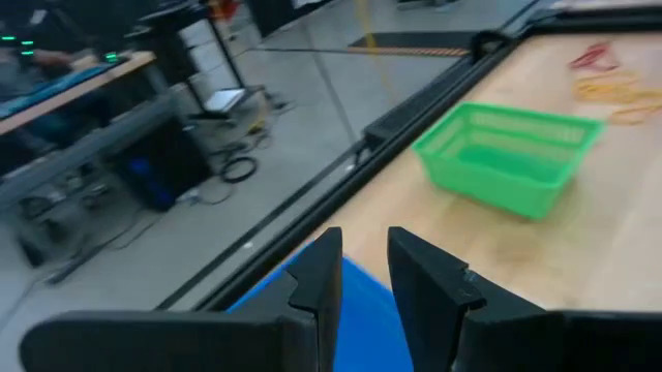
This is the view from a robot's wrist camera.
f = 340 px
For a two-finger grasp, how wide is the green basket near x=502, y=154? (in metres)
0.153 m
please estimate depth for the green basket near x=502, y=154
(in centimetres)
40.2 cm
